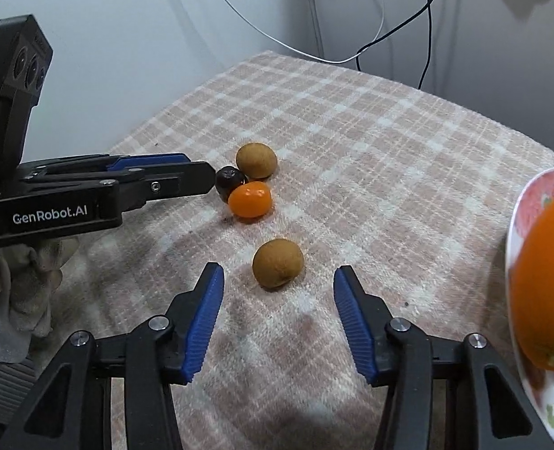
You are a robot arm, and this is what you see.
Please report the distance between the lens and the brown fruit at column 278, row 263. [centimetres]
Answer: 14.1 centimetres or so.
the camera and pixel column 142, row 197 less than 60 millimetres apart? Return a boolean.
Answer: false
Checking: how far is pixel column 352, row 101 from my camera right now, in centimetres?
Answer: 23.8 centimetres.
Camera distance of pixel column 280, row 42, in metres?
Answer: About 0.400 metres from the camera.
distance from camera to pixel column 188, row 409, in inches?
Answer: The depth is 4.6 inches.
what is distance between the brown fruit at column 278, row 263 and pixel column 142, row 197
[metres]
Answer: roughly 0.075 metres
